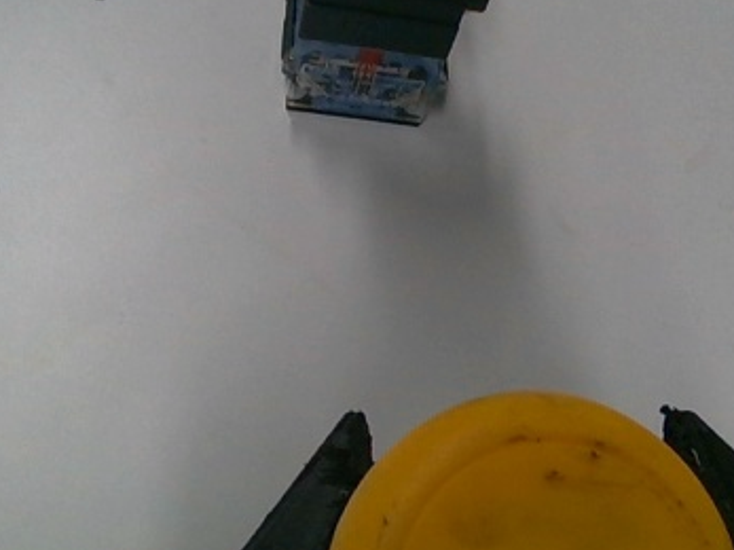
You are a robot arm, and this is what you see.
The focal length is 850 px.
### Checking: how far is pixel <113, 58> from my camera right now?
0.187 m

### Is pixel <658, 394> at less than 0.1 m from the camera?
no

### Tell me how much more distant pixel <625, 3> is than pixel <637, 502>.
0.159 m

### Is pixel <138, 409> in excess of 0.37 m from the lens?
no

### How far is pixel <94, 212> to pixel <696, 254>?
0.135 m

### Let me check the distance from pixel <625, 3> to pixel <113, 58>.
0.138 m

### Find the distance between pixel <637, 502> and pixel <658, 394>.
0.113 m

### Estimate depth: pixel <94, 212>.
0.170 m

